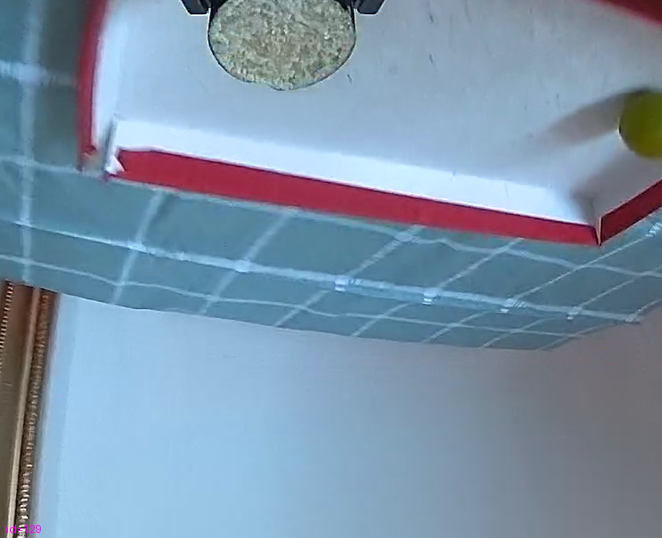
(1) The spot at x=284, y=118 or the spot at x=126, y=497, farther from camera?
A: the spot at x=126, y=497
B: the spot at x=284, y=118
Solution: A: the spot at x=126, y=497
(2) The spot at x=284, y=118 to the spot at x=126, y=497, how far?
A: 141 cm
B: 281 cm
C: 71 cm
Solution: C: 71 cm
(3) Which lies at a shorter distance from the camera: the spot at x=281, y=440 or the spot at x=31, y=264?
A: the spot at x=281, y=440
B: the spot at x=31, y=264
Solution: B: the spot at x=31, y=264
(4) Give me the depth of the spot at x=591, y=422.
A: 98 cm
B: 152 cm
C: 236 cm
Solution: A: 98 cm
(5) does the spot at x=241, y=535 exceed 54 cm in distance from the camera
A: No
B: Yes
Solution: B: Yes
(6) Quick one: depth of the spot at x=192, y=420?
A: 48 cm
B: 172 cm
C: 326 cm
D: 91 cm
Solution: D: 91 cm
